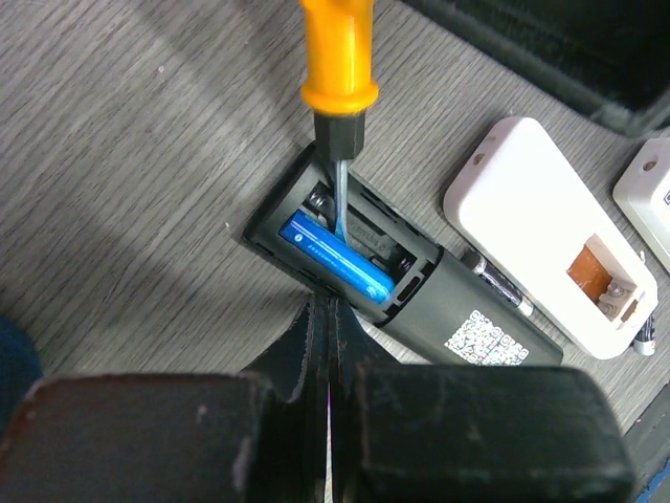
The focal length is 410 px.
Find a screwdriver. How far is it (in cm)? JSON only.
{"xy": [340, 89], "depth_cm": 9.6}
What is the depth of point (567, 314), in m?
0.179
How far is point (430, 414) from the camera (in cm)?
3.2
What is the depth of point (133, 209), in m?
0.123
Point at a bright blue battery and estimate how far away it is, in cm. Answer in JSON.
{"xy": [304, 231], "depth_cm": 13.0}
